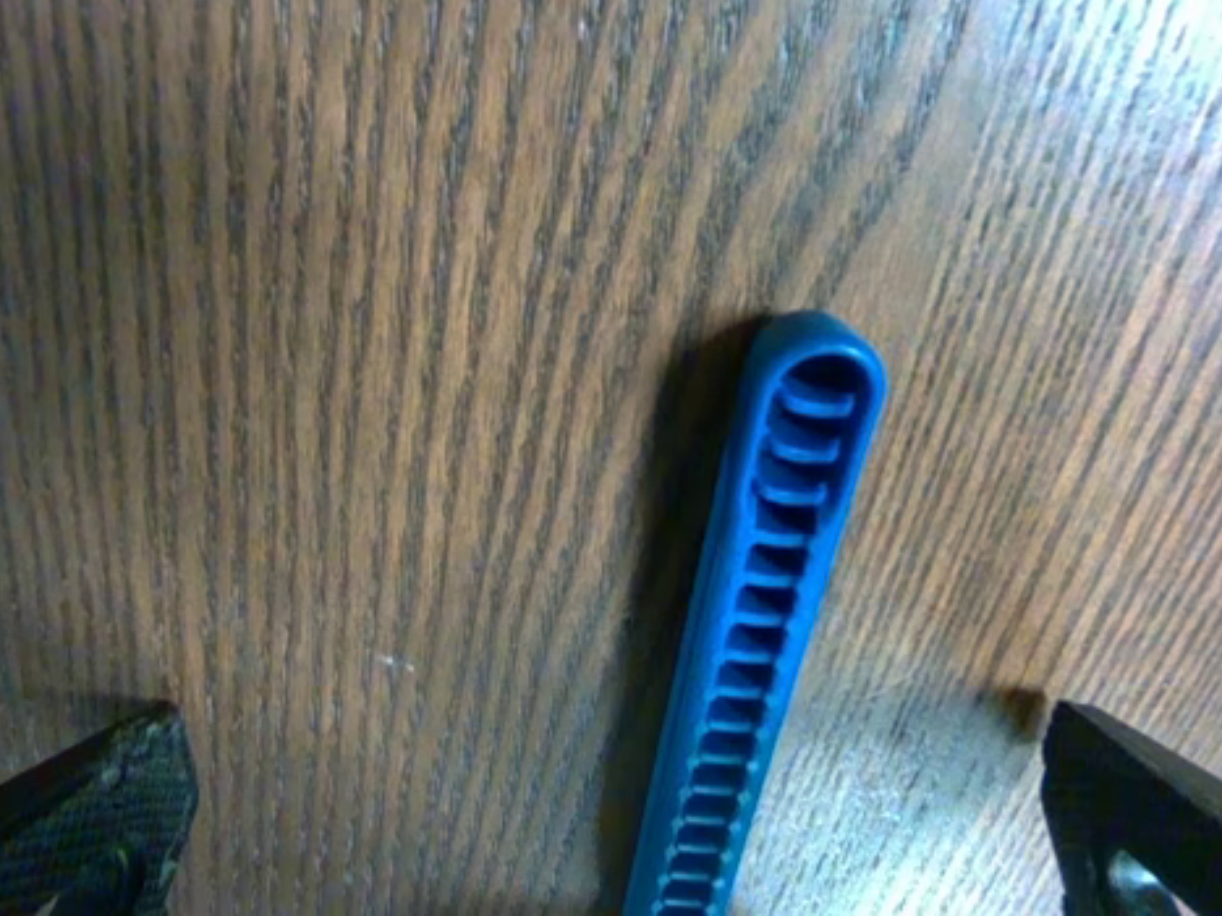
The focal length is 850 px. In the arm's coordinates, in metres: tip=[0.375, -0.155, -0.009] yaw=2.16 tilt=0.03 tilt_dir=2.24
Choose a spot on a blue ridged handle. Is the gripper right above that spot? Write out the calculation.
Blue ridged handle: at (762, 603)
Spot straight below the gripper: (594, 734)
Error right in the picture ≈ 0.015 m
Error up in the picture ≈ 0.025 m
Picture right, in the arm's axes = (cos(yaw), sin(yaw)) = (cos(2.16), sin(2.16)) = (-0.556, 0.831)
Picture up, in the arm's axes = (-sin(yaw), cos(yaw)) = (-0.831, -0.556)
Move = error right × picture right + error up × picture up = 0.015 × (-0.556, 0.831) + 0.025 × (-0.831, -0.556) = (-0.029, -0.001) m
New position = tip + move = (0.375, -0.155) + (-0.029, -0.001) = (0.346, -0.156) m
Length of the move = √((-0.029)² + (-0.001)²) = 0.029 m
Lined up (within 0.02 m)? 0.029 ≥ 0.02, so no
